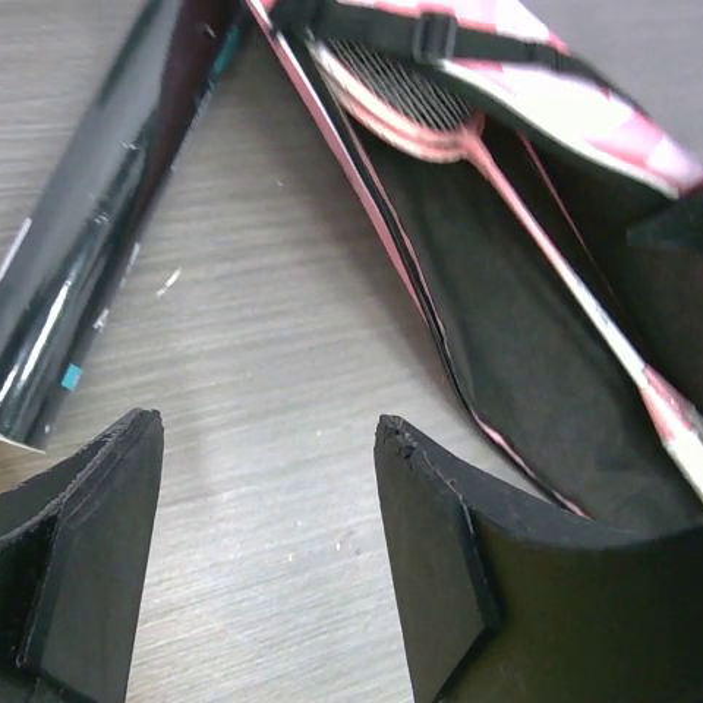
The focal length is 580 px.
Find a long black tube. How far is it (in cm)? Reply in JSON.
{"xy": [90, 235], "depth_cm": 32.6}
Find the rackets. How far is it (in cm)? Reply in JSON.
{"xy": [397, 95], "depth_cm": 33.1}
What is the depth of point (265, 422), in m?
0.393
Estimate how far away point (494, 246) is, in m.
0.415
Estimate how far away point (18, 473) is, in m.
0.350
